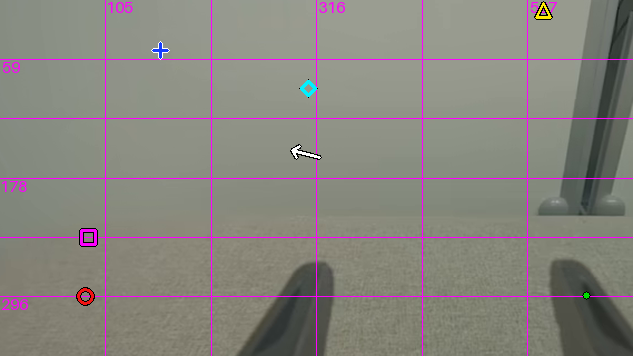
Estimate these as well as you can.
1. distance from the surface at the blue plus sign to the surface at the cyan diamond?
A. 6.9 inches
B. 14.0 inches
A.
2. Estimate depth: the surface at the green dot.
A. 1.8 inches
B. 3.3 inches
B.
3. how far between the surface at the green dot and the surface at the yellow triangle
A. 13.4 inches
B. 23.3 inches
B.
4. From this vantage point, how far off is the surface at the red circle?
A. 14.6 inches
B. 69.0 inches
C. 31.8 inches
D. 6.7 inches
A.
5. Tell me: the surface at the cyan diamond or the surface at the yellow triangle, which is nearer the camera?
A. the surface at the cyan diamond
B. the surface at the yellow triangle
B.
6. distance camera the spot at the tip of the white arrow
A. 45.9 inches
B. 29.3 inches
B.
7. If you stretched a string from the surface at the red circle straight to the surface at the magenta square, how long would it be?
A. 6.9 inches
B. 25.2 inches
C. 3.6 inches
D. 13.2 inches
C.
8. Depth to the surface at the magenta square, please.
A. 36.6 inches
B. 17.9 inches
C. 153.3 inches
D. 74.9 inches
B.
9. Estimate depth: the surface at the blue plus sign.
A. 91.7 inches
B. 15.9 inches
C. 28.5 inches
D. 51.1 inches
C.
